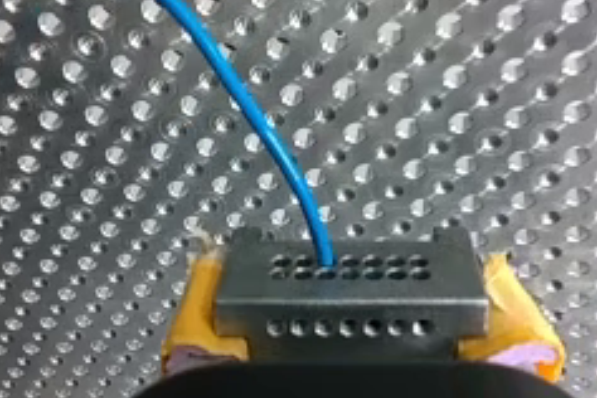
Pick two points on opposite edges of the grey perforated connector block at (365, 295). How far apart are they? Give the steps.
Real span ~ 4.3 cm
Opposite edges: (217, 295), (484, 295)
Apparent span = 484 - 217 = 267 px
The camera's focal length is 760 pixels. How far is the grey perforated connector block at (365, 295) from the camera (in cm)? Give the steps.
Depth = focal length * real span / apparent span = 760 * 4.3 / 267 = 12.2 cm
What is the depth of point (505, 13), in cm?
24.9
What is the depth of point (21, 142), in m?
0.312
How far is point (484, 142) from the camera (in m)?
0.284
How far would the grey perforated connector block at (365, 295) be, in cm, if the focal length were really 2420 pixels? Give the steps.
Depth = focal length * real span / apparent span = 2420 * 4.3 / 267 = 39.0 cm
